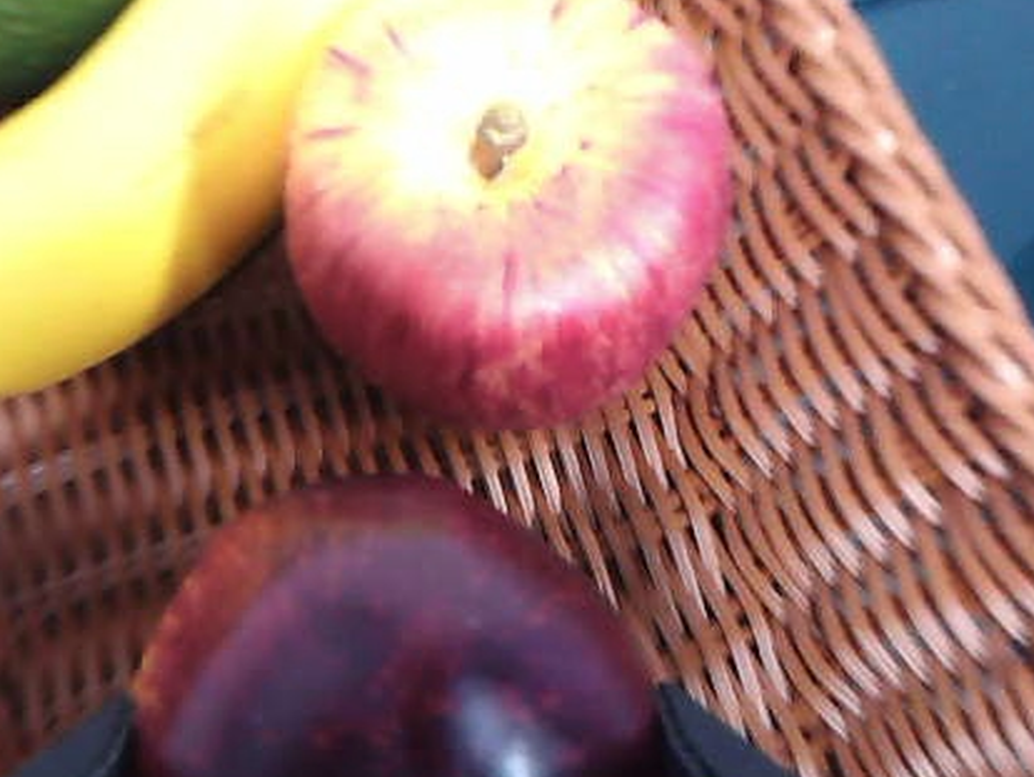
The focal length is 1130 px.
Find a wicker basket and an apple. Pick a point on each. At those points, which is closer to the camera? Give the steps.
Wicker basket: at (857, 518), depth ≈ 18.0 cm
Apple: at (508, 206), depth ≈ 15.5 cm
Comparison: 15.5 < 18.0
Answer: apple
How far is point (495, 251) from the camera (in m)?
0.153
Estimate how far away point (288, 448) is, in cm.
21.0
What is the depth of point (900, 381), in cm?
17.2
